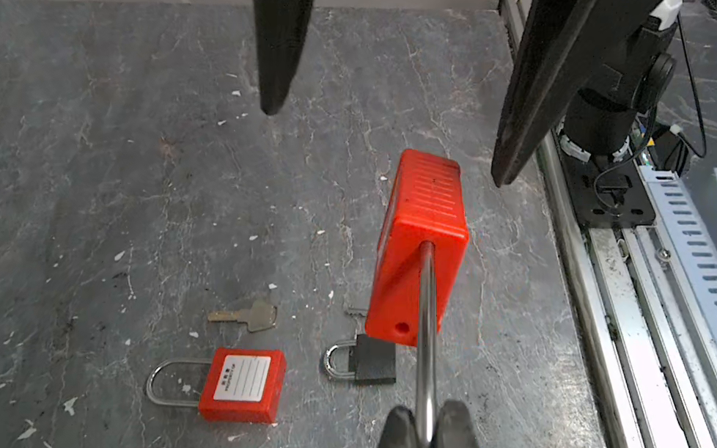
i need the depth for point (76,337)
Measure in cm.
Somewhere near 40.1 centimetres.

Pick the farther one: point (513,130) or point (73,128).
That's point (73,128).

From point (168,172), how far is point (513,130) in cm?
Around 42.8 centimetres.

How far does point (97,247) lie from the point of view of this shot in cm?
The depth is 44.8 centimetres.

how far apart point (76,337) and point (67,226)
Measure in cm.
Around 10.8 centimetres, point to point.

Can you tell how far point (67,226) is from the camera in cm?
It's about 46.6 centimetres away.

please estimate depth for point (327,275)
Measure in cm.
Point (327,275) sits about 41.4 centimetres away.

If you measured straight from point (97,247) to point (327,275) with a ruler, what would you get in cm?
Estimated: 19.3 centimetres.

